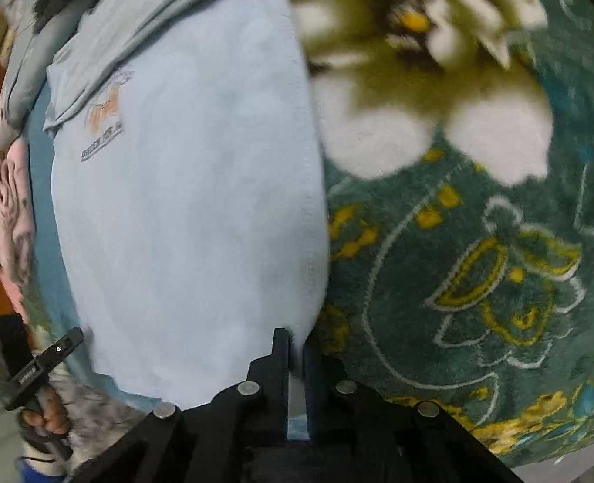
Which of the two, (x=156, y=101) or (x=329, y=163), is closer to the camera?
(x=329, y=163)

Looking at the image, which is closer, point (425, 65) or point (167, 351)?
point (425, 65)

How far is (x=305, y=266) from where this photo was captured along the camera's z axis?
0.110 metres

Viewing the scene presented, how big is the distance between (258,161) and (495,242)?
0.101 metres

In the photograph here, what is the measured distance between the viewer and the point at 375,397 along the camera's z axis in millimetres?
70

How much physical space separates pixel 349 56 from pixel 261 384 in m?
0.129

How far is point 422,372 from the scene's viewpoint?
3.90 inches

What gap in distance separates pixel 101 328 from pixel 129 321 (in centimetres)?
7.7

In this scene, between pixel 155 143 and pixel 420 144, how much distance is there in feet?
0.452

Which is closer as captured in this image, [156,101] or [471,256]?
[471,256]

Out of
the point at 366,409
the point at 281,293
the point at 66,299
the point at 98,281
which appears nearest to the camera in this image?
the point at 366,409

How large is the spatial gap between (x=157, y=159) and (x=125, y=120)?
0.055 meters

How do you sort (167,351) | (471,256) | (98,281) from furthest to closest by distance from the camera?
(98,281) → (167,351) → (471,256)

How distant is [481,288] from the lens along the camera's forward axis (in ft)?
0.276

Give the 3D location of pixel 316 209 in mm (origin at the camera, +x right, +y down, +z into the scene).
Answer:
(8, -13, 105)

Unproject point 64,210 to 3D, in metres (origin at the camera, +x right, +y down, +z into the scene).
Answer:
(-0.254, -0.041, 0.208)

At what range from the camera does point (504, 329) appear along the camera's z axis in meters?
0.081

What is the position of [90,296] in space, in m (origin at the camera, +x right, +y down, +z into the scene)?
(-0.212, 0.051, 0.209)

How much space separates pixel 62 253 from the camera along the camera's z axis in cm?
22.8

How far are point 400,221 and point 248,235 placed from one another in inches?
2.59

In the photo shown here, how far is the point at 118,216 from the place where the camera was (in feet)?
0.528

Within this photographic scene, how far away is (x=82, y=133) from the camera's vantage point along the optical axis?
17.7 cm

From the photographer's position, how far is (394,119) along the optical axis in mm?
88
